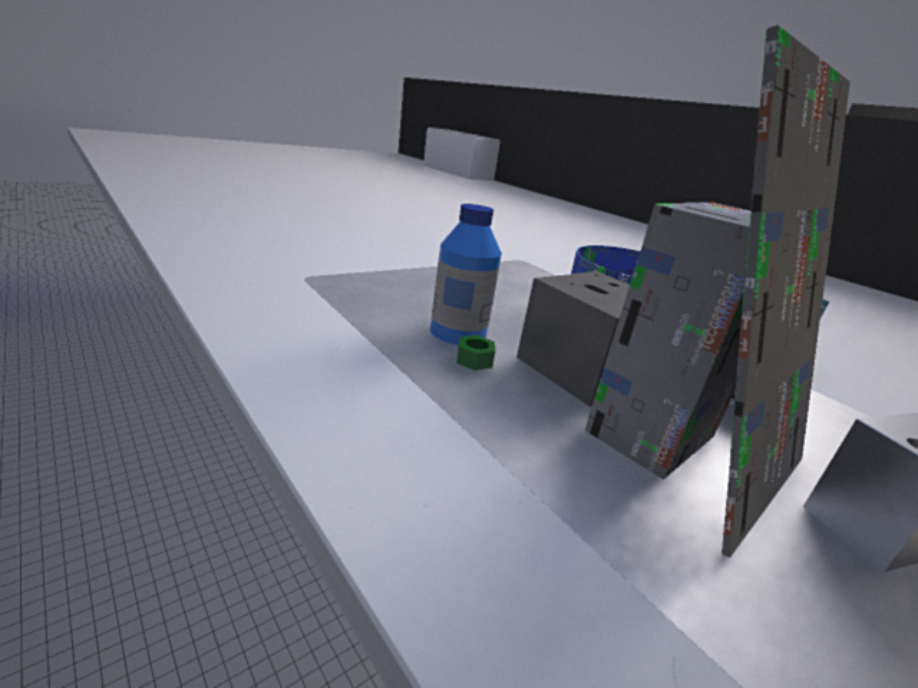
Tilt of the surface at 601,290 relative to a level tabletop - 3°
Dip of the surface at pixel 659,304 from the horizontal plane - 90°
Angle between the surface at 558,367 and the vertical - 0°
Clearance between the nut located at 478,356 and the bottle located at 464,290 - 0.5 inches
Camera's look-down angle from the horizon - 26°
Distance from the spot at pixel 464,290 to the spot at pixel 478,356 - 2.5 inches
